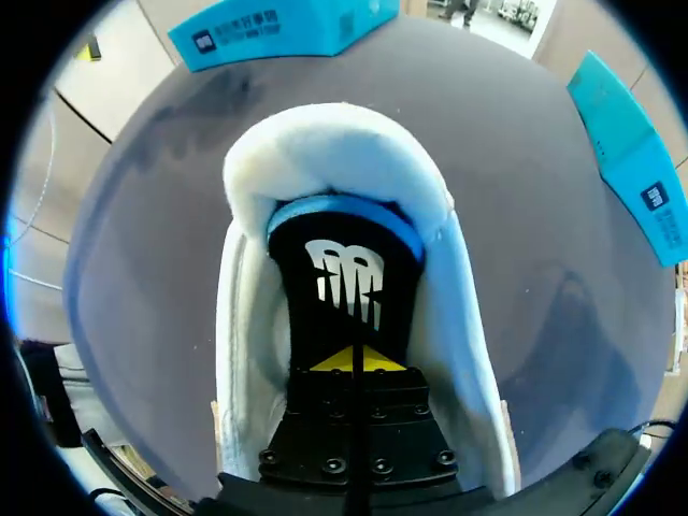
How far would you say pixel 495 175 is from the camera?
158 millimetres

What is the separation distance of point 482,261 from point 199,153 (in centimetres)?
29.0

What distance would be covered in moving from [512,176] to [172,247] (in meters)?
0.318

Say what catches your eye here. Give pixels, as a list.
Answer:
- black insole (341, 274)
- shoe (332, 145)

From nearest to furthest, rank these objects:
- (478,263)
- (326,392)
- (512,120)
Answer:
(326,392) → (478,263) → (512,120)

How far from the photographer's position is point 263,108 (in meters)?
0.186

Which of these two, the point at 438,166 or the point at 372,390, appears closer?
the point at 372,390

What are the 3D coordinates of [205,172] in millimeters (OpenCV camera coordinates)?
(-151, -91, 173)

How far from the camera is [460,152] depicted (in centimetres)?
16.3

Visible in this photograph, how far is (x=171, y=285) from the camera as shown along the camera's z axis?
0.152m

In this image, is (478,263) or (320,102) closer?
(478,263)

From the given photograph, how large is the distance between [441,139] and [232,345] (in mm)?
205

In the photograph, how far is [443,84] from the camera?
0.184 metres

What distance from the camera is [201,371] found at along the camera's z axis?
13.6 centimetres

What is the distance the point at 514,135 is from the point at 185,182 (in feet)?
1.141

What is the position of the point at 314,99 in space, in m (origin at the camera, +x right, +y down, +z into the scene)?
(-0.045, -0.169, 0.183)

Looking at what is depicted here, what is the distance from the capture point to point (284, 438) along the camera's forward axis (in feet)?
0.164

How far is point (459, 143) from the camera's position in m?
0.165
